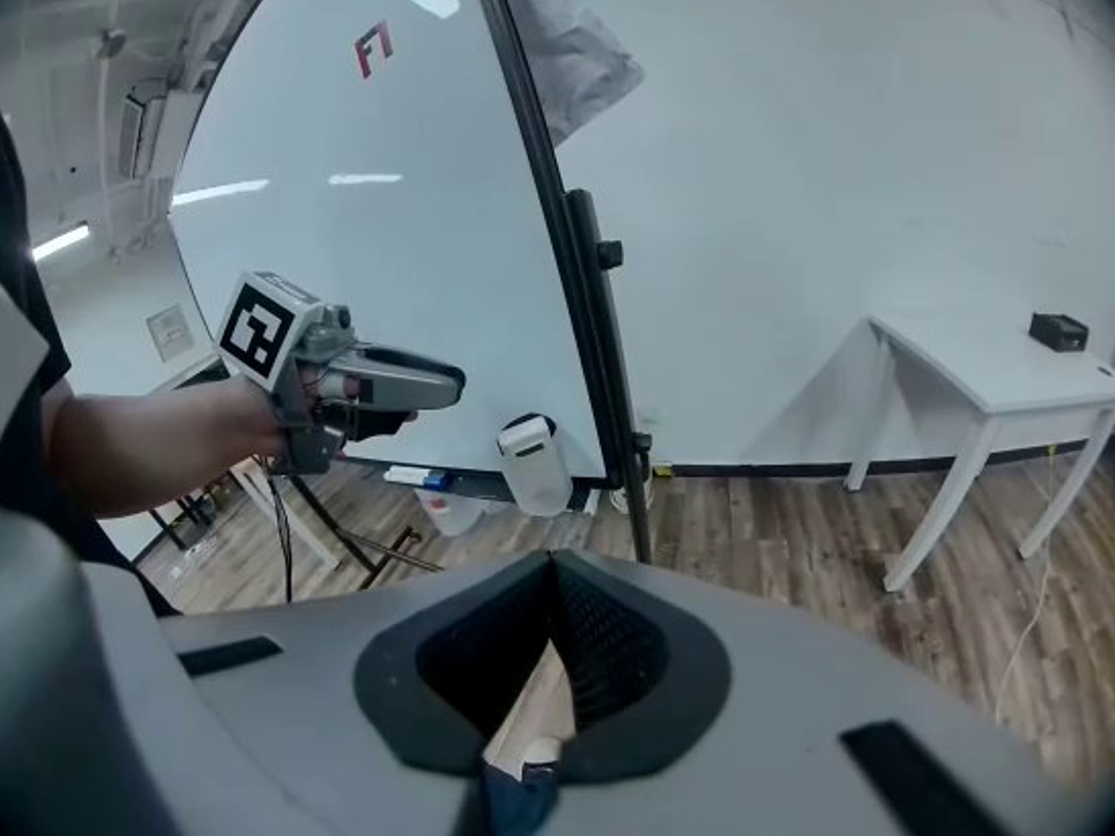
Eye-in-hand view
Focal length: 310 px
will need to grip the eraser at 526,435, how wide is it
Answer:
about 6.7 cm
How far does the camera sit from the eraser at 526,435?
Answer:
about 32.1 cm
